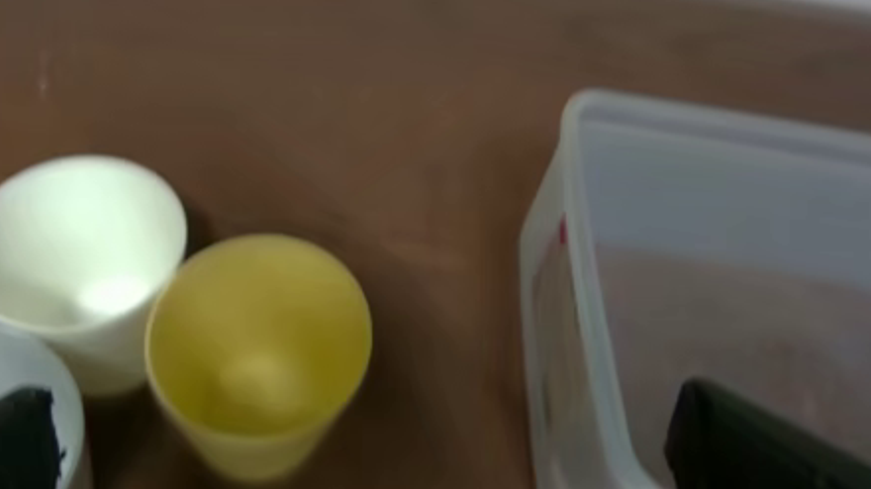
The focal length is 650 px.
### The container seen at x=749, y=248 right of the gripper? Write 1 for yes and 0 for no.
1

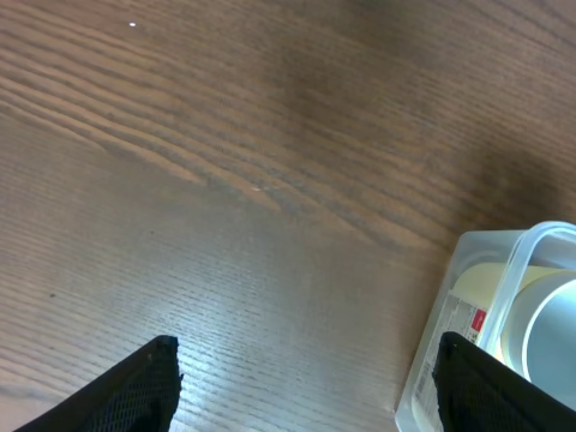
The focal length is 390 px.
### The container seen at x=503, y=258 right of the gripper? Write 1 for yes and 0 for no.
1

